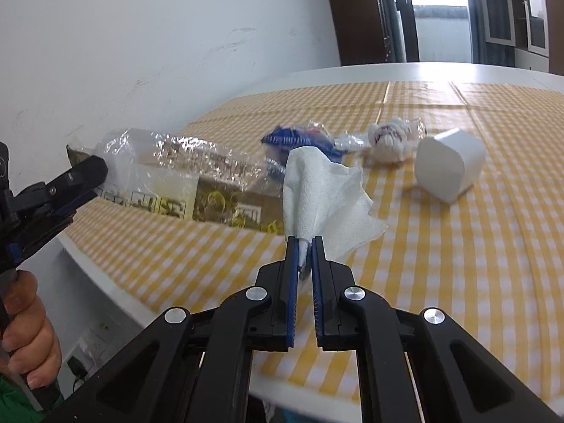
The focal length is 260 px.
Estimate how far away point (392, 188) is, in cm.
28.6
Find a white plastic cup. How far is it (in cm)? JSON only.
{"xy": [451, 159], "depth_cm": 22.0}
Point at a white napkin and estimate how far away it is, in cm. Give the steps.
Location: (326, 201)
Edge pixels: (299, 147), (346, 253)
Size in pixels = sqrt((346 - 299)^2 + (253 - 147)^2) = 116 px
Actual size: about 6.6 cm
Depth = focal length * actual size / size in pixels = 260 * 6.6 / 116 = 14.8 cm
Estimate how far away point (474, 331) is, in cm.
12.7
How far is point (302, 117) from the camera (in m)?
0.559
